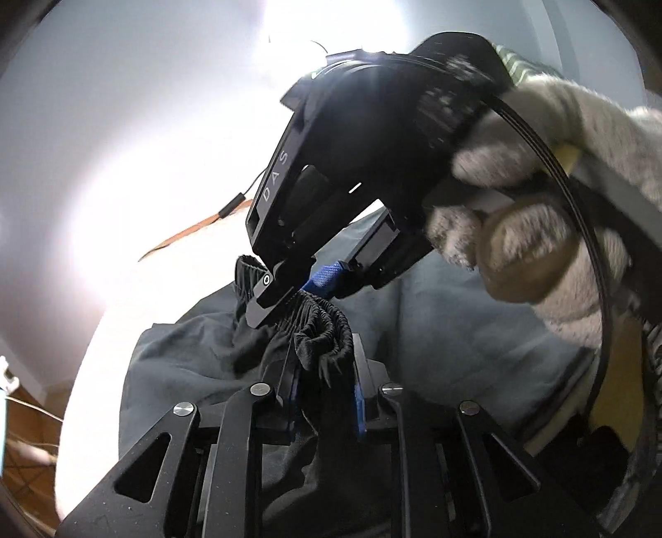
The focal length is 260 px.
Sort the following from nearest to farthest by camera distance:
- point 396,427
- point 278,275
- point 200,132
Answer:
point 396,427 < point 278,275 < point 200,132

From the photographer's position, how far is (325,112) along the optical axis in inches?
2.74

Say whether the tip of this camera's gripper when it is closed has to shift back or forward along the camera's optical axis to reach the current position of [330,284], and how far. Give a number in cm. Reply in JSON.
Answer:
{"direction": "forward", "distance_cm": 3.6}

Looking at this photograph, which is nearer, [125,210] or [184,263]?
[184,263]

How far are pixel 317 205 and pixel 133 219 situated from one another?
2.133 feet

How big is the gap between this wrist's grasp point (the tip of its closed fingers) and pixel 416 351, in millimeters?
61

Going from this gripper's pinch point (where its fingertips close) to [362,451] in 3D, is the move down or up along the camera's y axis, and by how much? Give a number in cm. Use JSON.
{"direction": "down", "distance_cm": 5.5}

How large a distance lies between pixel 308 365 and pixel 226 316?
150 millimetres

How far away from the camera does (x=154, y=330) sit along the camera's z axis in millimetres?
230

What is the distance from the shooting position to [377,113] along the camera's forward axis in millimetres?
70

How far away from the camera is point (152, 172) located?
1.569 ft

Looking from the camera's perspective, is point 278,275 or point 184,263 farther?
point 184,263

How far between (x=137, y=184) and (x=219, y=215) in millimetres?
258

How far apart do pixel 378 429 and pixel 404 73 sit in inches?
4.39

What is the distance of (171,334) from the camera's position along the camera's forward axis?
0.703 ft

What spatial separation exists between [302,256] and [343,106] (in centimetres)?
8.1

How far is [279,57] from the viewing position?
0.39m

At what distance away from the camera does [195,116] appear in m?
0.45

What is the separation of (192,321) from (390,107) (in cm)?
24.5

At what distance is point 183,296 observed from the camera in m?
0.28

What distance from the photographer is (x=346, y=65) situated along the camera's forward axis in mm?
63

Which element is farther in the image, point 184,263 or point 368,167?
point 184,263

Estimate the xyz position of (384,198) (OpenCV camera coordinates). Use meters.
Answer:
(0.023, -0.030, 0.095)

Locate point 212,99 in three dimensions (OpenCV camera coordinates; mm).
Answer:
(-261, -402, 443)

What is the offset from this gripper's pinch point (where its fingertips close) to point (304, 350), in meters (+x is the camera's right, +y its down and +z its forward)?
(-0.009, -0.001, -0.020)

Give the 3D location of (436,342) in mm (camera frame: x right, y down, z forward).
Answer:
(70, 43, 148)

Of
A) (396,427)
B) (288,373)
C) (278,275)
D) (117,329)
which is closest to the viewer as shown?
(396,427)
